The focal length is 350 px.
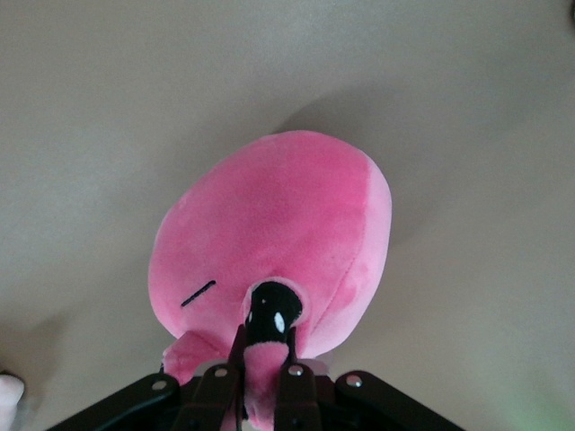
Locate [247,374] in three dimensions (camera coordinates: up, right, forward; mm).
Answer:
(-57, -15, 125)

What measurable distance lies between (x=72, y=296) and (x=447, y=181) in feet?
1.323

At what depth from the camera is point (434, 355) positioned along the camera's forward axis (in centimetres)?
39.2

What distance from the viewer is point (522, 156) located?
29.7 centimetres

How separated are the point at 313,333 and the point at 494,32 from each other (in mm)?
259

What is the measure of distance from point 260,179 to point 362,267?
0.074 m

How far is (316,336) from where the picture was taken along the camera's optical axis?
0.588 ft

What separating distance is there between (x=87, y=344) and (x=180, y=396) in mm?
368

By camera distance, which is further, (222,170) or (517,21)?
(517,21)

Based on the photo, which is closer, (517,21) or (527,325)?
(517,21)

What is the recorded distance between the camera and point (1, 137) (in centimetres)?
30.8

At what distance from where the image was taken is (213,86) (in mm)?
284

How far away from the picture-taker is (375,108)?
0.286 meters

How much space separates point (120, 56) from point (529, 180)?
36.3cm

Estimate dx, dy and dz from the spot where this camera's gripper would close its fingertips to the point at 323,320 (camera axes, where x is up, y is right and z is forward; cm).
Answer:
(0.7, 2.8, 1.2)

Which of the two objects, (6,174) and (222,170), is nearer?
(222,170)

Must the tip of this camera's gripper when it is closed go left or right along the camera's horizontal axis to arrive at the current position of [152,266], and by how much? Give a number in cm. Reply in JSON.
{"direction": "left", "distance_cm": 6.9}

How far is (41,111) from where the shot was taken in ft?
0.975

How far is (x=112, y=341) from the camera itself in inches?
15.80

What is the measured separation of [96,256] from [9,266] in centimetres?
9.8

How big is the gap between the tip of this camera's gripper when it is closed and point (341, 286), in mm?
47

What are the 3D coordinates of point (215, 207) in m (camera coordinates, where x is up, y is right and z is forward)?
(0.005, -0.041, 0.193)

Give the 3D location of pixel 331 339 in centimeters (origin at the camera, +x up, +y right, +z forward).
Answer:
(-6.7, 2.3, 19.0)

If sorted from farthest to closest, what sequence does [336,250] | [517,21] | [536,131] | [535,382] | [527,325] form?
1. [535,382]
2. [527,325]
3. [536,131]
4. [517,21]
5. [336,250]

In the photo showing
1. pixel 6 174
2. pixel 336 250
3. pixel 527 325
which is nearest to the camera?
pixel 336 250

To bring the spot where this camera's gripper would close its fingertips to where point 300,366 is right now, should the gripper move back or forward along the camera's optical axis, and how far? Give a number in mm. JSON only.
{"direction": "back", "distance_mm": 44}

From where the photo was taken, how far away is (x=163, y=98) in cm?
28.9
